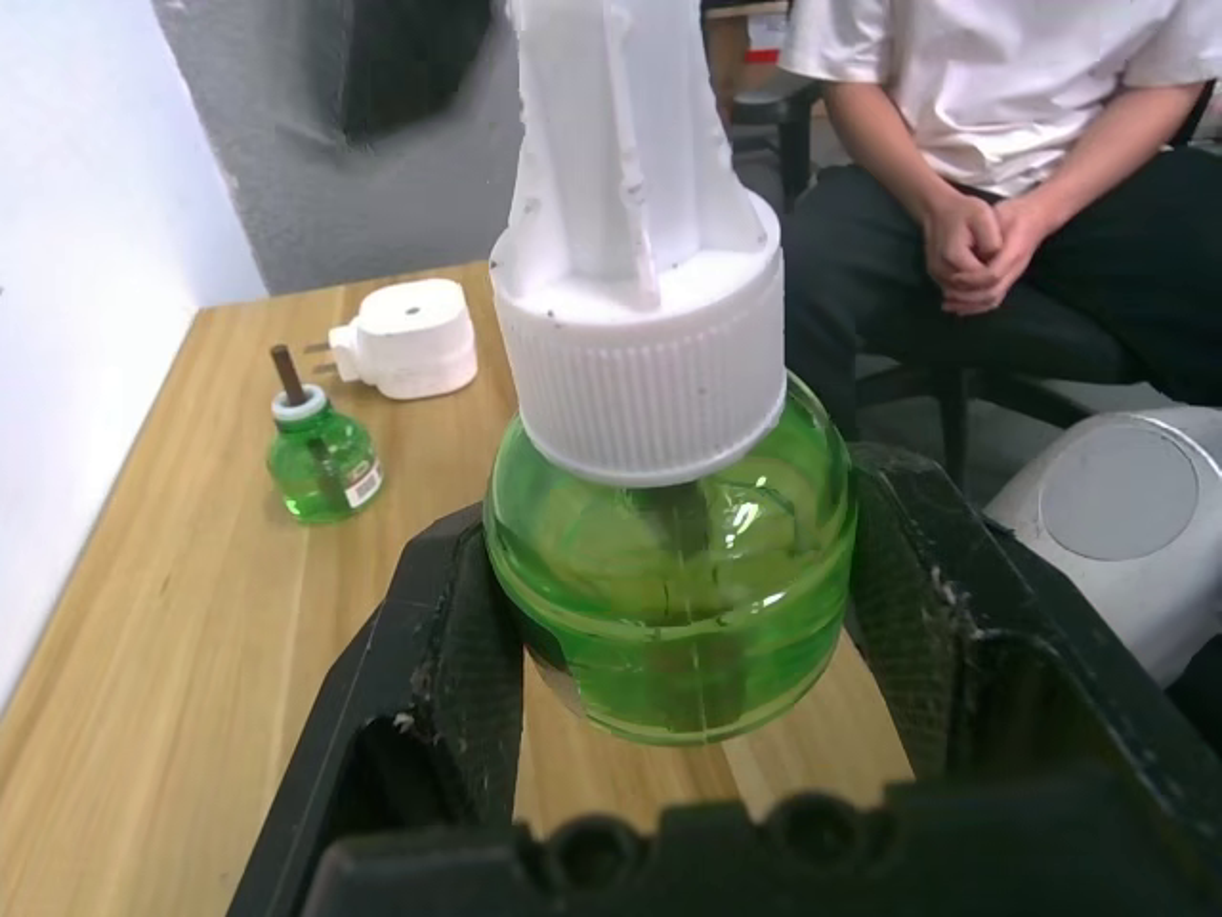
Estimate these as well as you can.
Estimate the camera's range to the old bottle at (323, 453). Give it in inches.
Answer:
12.4 inches
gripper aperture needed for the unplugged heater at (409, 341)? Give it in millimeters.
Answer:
77 millimeters
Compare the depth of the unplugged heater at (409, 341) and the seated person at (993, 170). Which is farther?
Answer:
the seated person
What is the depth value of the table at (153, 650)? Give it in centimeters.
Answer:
27.9 centimeters
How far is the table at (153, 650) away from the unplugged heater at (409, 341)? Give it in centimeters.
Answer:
17.8 centimeters
